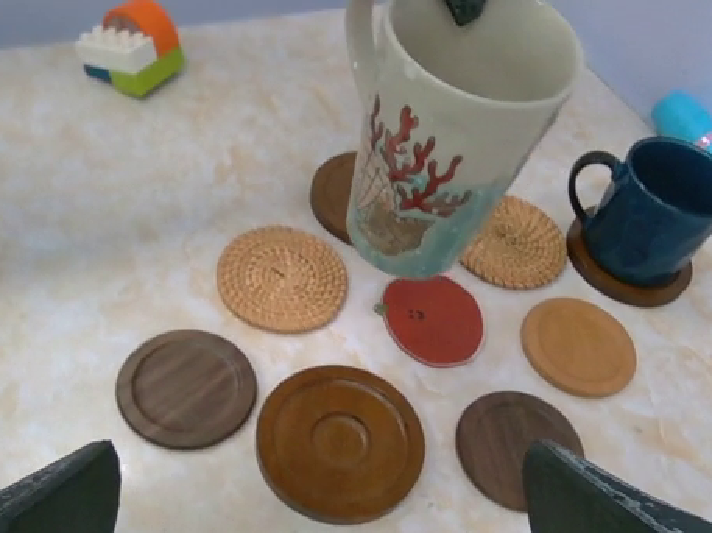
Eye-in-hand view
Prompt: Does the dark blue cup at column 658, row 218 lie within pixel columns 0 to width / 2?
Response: No.

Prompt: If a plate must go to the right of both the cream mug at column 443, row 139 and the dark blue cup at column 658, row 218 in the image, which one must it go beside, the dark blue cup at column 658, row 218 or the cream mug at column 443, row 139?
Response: The dark blue cup.

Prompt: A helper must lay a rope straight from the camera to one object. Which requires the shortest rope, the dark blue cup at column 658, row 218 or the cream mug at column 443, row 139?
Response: The cream mug.

